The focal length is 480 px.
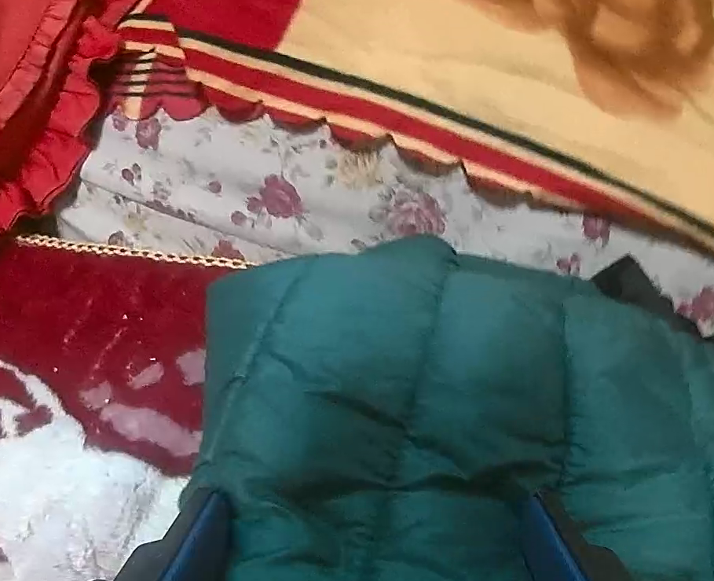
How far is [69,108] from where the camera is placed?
256 mm

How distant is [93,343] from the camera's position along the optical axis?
0.767 ft

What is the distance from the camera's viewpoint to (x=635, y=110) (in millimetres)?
219

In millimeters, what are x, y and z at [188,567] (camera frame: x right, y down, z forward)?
(-34, 53, 81)

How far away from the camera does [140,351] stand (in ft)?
0.74

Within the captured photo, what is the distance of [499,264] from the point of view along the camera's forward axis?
0.23 meters

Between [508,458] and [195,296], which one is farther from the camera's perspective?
[195,296]

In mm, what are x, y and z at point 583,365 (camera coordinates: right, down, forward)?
(72, 22, 142)

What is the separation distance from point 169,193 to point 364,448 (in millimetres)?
216

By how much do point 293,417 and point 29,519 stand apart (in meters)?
0.12

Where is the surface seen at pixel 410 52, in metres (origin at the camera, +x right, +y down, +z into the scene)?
(0.027, -0.128, 0.235)

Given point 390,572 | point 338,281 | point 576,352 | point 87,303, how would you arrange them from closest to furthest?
point 390,572 < point 576,352 < point 338,281 < point 87,303

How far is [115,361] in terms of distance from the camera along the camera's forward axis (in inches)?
8.72

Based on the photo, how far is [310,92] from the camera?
0.24 m

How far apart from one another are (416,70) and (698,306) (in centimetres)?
21.0

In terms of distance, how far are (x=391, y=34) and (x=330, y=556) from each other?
0.793 feet

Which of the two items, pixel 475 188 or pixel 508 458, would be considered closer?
pixel 508 458

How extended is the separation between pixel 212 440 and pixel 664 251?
24.9 cm

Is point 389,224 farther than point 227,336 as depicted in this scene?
Yes

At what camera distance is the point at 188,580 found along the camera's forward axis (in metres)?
0.08

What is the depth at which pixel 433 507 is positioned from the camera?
0.350 feet

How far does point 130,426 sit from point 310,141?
0.548 feet

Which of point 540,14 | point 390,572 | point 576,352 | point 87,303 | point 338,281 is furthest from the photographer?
point 87,303
